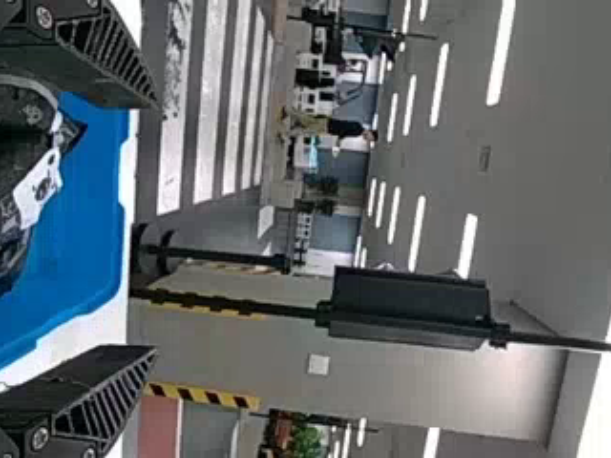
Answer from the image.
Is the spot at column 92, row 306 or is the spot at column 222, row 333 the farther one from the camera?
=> The spot at column 222, row 333.
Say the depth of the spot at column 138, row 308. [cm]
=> 258 centimetres.
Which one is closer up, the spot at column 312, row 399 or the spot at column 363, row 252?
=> The spot at column 312, row 399.
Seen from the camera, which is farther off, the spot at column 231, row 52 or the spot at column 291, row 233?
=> The spot at column 291, row 233.
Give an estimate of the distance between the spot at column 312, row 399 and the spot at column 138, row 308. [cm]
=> 126 centimetres.
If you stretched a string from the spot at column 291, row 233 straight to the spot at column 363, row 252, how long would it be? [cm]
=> 215 centimetres.
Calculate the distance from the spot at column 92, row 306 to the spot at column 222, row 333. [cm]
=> 226 centimetres.
